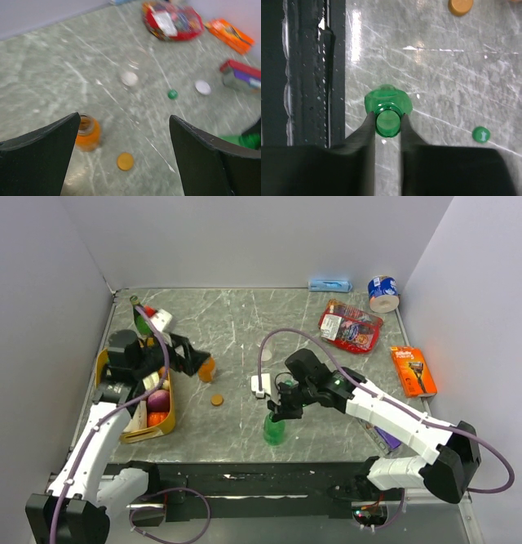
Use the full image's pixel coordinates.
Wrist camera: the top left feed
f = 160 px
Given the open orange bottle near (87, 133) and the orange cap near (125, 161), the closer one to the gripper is the open orange bottle.
